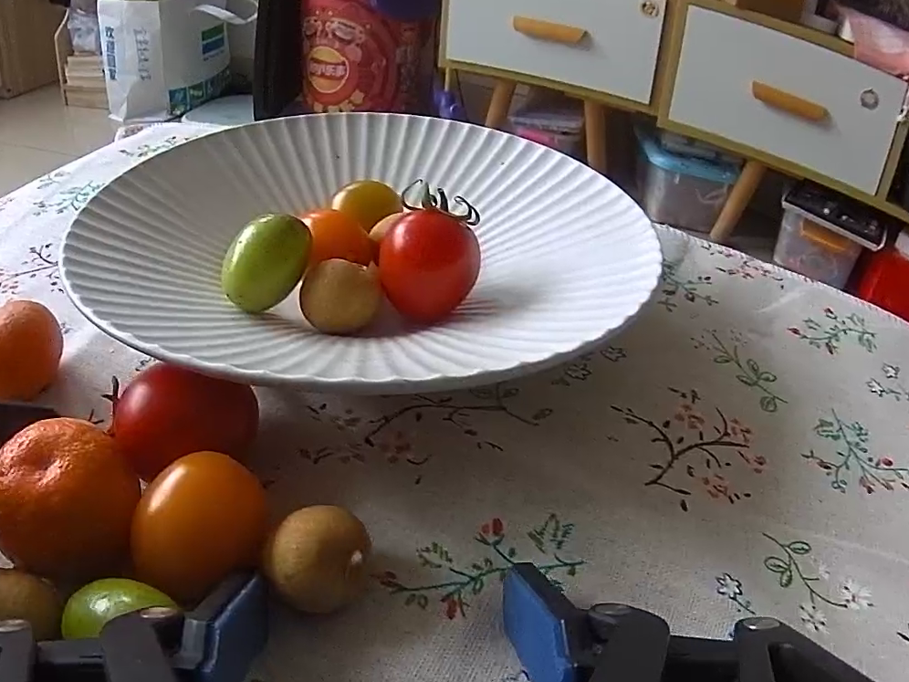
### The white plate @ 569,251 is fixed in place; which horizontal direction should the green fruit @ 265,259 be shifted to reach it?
right

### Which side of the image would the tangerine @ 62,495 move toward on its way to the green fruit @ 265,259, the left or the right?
right

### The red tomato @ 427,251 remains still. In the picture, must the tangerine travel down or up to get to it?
up

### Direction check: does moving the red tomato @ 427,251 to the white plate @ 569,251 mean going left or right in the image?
right

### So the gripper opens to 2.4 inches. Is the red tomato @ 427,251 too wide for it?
no

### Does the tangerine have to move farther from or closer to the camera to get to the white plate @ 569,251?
farther

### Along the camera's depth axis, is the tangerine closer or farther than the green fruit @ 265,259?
closer

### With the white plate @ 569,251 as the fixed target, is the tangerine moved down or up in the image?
up

